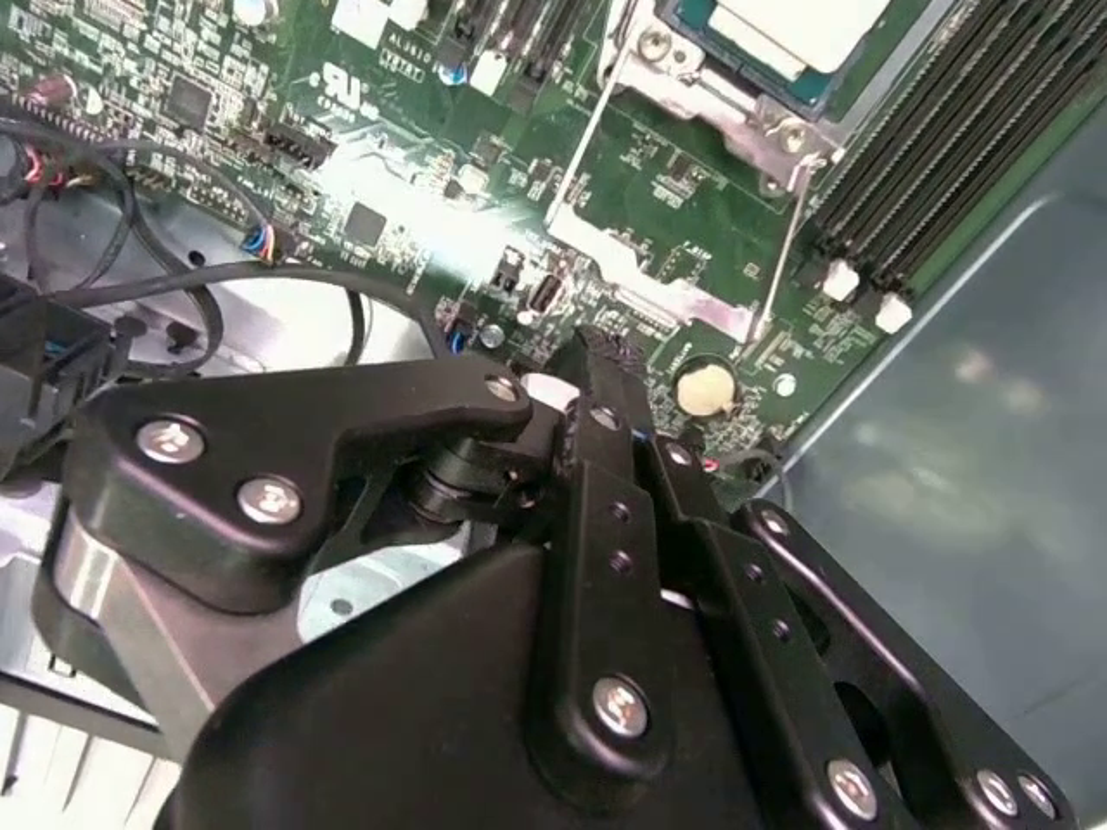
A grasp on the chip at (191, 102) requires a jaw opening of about 1.2 cm.
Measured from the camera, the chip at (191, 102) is 19.6 cm away.
